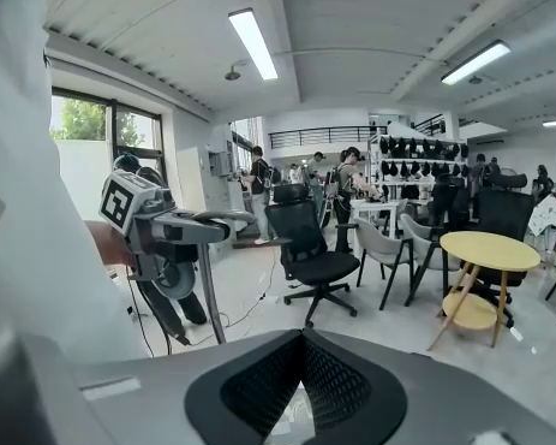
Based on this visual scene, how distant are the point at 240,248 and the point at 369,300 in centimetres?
250.7

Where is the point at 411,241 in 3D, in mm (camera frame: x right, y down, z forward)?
(989, 121, 1134)

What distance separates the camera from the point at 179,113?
2752 mm

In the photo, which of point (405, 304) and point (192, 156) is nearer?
point (405, 304)

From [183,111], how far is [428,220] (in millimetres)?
4180

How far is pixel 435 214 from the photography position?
1814 mm

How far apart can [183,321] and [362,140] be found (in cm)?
840.7

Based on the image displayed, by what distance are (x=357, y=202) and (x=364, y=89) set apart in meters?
2.401

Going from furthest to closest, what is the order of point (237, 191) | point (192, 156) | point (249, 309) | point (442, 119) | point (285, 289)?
1. point (442, 119)
2. point (237, 191)
3. point (192, 156)
4. point (285, 289)
5. point (249, 309)

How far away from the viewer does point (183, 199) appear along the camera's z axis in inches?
111.57

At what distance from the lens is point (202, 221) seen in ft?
0.884

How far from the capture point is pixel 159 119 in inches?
103.60

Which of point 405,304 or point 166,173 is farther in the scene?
point 166,173

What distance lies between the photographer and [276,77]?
6.801 ft

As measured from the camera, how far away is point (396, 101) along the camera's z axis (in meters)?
2.843

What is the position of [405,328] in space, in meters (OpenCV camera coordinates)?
(0.908, 0.764, 0.982)

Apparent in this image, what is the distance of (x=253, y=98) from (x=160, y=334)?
3939 millimetres

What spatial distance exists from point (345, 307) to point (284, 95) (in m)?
3.759

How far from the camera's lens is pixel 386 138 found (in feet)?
8.647

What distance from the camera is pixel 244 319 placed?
4.730ft

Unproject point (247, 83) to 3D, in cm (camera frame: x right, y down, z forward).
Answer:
(-55.9, -231.8, 272.8)

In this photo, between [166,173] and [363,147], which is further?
[363,147]

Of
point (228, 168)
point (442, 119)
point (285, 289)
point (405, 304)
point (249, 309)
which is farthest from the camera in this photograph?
point (442, 119)
